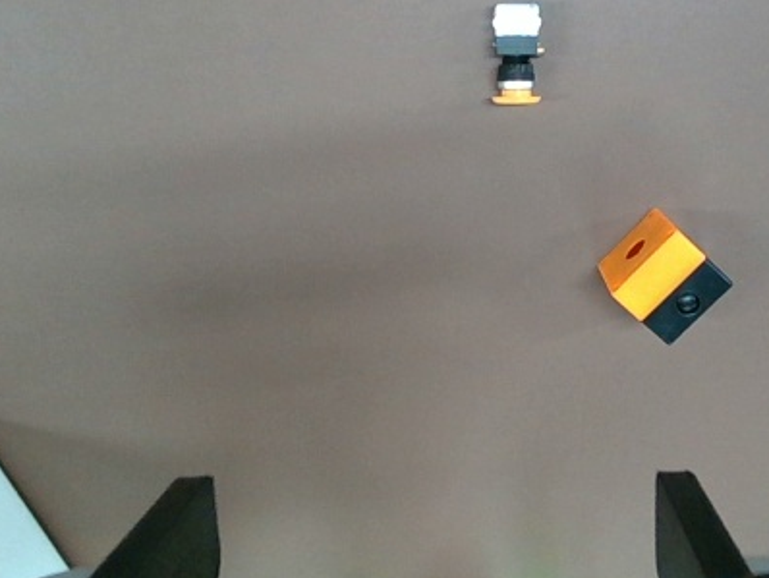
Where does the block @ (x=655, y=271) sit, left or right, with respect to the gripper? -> right
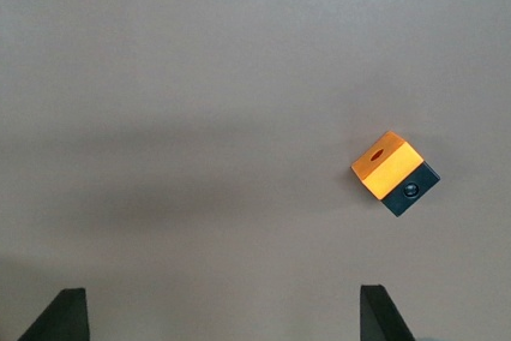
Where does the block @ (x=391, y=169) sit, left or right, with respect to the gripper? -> right
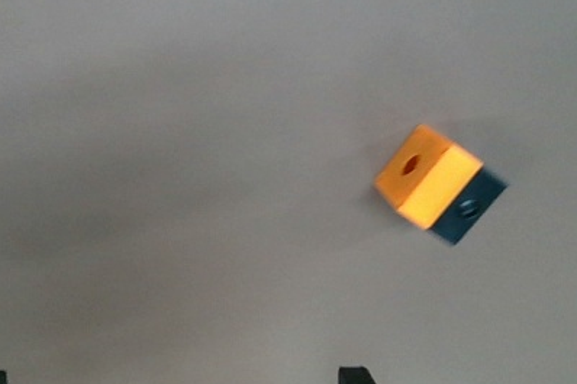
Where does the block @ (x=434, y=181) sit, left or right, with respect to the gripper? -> right
